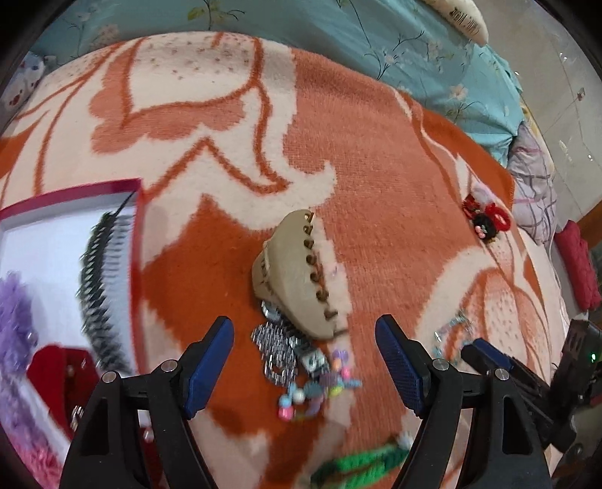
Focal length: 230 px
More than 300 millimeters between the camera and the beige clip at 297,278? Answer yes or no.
No
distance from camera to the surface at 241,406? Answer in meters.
The camera is 0.136 meters from the surface at 241,406.
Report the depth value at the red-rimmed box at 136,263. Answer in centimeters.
I'd estimate 13.7 centimeters.
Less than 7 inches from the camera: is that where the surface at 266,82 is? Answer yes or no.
No
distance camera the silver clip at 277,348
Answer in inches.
6.5 inches.
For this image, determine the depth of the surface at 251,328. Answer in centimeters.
Estimated at 16.7 centimeters.
